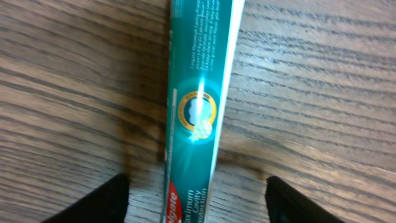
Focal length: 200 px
tool tip to the teal toothpaste tube at pixel (198, 105):
4.2 cm.
